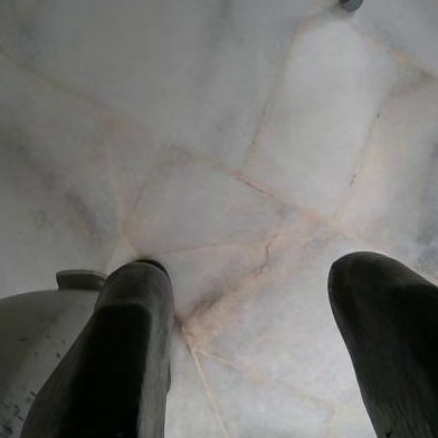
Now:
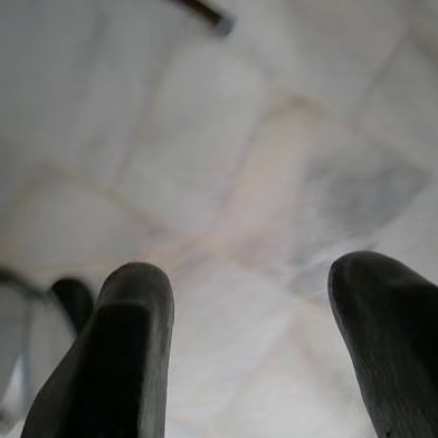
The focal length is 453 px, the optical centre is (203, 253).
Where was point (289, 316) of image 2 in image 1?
hidden
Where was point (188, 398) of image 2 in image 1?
[316, 376]
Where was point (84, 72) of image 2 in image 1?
[212, 54]
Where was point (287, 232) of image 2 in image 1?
[414, 210]
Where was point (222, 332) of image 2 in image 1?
hidden
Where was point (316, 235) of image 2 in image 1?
out of view
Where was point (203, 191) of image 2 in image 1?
[330, 171]
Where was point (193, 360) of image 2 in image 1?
[321, 338]
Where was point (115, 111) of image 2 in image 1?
[244, 92]
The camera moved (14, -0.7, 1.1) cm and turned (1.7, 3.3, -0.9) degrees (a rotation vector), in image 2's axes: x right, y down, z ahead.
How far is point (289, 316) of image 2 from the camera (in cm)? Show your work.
Same point in image 1: hidden, so can't triangulate
Estimated depth ≈ 63.6 cm
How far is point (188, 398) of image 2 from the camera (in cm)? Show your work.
Same point in image 1: (316, 376)
Lens distortion: small
With the camera's turn undone = (316, 376) rotated by (-1.7, -3.3, 0.9) degrees = (287, 390)
Parallax in x = 287 - 188 = 99 px
Pixels from centre = 287 - 203 = 84 px
Depth = (focal length * move right - pixels from centre * move ahead) / parallax = (453 * 14 - 84 * 1.1) / 99 = (6342 - 92.4) / 99 = 6249.6 / 99 = 63.1 cm
